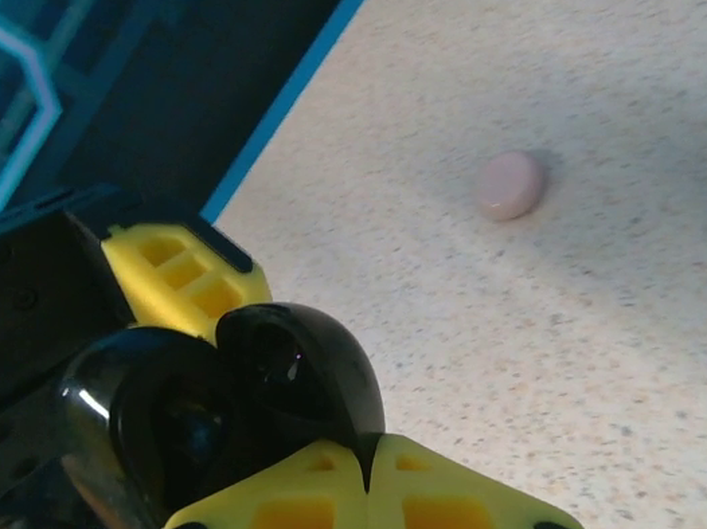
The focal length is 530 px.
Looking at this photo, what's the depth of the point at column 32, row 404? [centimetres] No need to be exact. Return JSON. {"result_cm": 15}
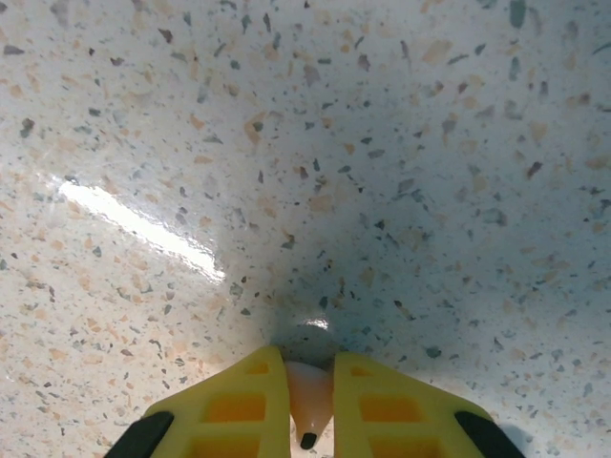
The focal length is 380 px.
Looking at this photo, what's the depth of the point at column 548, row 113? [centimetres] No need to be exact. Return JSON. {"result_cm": 7}
